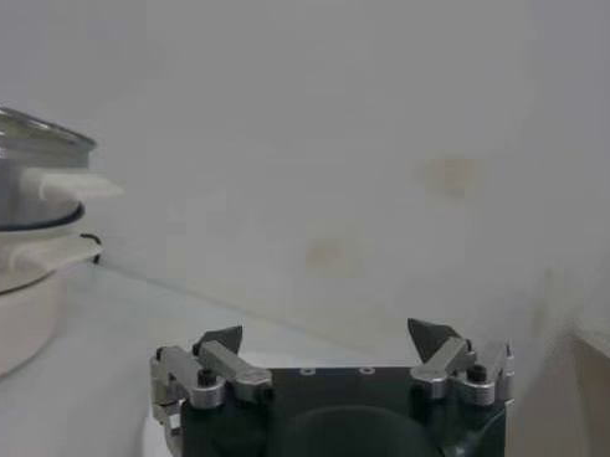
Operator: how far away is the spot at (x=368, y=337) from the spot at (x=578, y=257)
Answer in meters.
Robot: 0.356 meters
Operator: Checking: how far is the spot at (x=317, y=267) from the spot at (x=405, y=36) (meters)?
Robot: 0.376 meters
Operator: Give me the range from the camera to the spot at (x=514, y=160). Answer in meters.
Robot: 0.620 meters
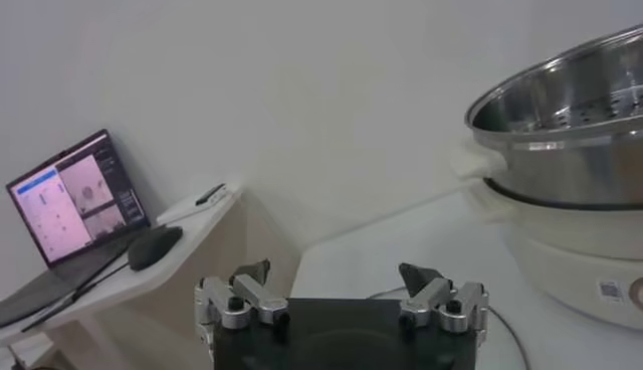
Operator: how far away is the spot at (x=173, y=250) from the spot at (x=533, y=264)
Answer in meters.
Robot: 0.514 meters
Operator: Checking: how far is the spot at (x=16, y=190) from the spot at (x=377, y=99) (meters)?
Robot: 0.940 meters
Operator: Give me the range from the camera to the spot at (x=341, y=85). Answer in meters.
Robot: 0.660 meters
